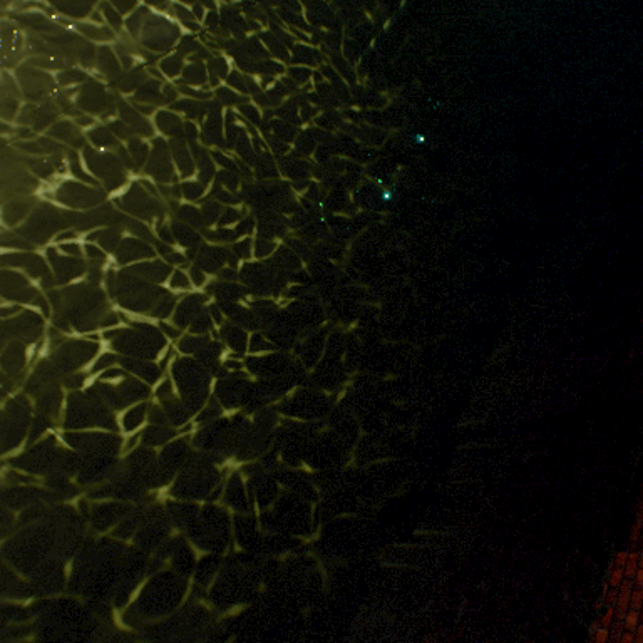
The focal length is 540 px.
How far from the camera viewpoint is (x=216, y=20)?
32.0ft

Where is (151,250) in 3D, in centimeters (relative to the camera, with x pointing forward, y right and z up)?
(792, -259, 106)

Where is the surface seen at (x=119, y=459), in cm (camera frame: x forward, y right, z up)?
(659, -257, -175)

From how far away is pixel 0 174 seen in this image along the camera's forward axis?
6.99 meters

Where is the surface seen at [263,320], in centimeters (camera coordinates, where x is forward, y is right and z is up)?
(839, -95, 0)

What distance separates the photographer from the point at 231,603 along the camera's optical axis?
6357 mm

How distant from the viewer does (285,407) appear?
309 inches

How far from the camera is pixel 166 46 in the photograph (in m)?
8.98

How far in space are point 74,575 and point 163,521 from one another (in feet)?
3.72

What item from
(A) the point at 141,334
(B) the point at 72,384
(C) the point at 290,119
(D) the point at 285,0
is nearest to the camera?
(B) the point at 72,384

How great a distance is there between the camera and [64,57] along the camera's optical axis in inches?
310

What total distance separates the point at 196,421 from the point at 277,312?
7.29 ft

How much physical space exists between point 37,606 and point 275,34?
34.0ft

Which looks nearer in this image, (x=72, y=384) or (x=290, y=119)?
(x=72, y=384)

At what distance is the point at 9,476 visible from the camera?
5998 mm

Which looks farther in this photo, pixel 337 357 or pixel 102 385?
pixel 337 357

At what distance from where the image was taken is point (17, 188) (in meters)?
7.09

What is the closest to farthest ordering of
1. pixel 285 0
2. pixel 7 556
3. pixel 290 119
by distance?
pixel 7 556
pixel 290 119
pixel 285 0

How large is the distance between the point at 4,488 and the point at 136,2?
781 cm

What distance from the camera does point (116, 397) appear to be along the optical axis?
6.92 metres

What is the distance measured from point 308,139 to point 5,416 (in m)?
7.12

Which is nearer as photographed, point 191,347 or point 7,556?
point 7,556

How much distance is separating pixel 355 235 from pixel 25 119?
5.56 meters
